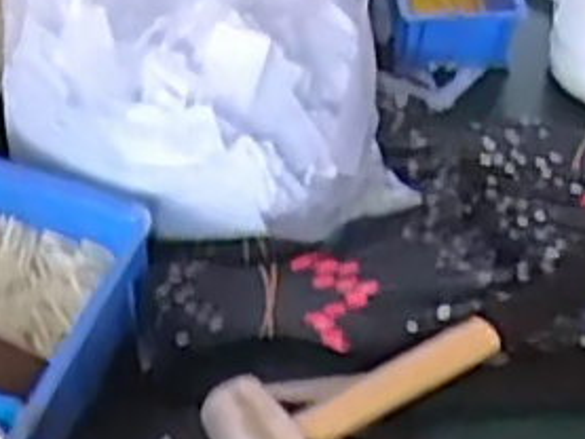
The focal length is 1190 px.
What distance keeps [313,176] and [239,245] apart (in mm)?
74

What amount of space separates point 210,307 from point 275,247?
0.059m

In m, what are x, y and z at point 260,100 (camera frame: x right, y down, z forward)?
(-0.018, -0.069, 0.686)

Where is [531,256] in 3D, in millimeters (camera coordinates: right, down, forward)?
(149, 23, 764)

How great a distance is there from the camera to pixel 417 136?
0.835 meters

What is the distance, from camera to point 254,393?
26.13 inches

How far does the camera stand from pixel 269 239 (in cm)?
73.6

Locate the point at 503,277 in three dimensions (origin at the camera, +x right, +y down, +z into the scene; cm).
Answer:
(12.8, 3.5, 74.1)

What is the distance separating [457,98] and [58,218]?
0.348m

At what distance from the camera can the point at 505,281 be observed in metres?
0.738

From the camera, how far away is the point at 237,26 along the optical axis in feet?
2.181

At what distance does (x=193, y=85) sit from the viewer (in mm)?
672

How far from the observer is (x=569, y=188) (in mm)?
809

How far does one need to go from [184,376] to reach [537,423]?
8.25 inches

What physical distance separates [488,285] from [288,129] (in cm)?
15.5

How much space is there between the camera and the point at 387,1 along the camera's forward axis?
970mm

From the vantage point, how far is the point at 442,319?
720mm
